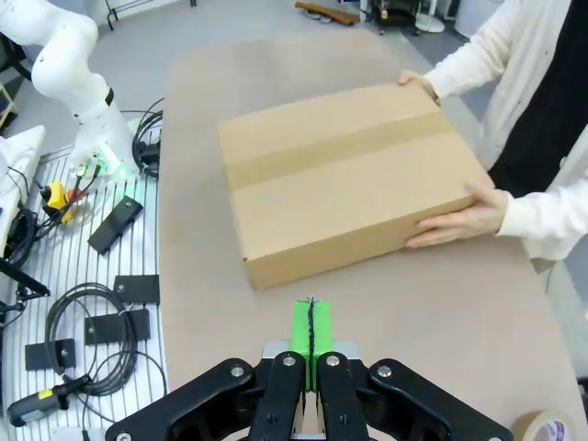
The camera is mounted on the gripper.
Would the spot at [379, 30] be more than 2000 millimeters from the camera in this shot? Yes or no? Yes
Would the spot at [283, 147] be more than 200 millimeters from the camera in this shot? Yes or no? Yes
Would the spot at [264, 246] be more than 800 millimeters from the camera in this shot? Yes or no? No
